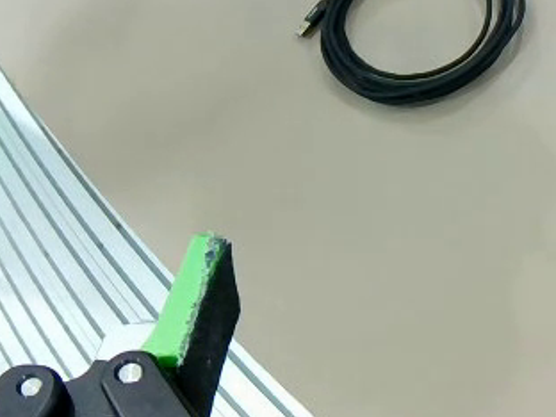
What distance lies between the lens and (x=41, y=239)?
730 millimetres

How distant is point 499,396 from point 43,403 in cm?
31.2

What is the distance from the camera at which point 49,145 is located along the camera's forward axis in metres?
0.78

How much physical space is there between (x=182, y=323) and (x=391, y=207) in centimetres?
31.7

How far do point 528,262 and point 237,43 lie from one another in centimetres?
29.0

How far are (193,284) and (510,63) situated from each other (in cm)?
36.1

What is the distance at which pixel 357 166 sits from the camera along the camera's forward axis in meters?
0.44

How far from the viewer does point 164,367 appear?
0.350 feet

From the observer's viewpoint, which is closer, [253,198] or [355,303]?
[355,303]

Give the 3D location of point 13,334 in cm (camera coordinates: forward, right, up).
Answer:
(70.2, -30.9, -14.9)

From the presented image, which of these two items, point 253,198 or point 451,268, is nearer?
point 451,268

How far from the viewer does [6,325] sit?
2.336 ft

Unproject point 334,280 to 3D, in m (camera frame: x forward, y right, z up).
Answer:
(0.415, 0.035, -0.047)

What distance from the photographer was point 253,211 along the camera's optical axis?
457 mm

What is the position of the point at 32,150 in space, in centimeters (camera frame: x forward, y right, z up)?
(79.2, -31.8, 6.7)

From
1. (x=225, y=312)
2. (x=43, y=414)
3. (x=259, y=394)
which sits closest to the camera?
(x=43, y=414)

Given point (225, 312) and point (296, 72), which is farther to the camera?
point (296, 72)

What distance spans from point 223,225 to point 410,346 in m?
0.16

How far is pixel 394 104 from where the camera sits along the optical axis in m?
0.44

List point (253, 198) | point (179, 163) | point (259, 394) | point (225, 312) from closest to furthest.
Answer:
1. point (225, 312)
2. point (253, 198)
3. point (179, 163)
4. point (259, 394)

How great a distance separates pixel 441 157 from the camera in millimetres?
414

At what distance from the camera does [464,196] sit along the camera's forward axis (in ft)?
1.31

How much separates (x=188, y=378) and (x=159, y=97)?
0.45 meters
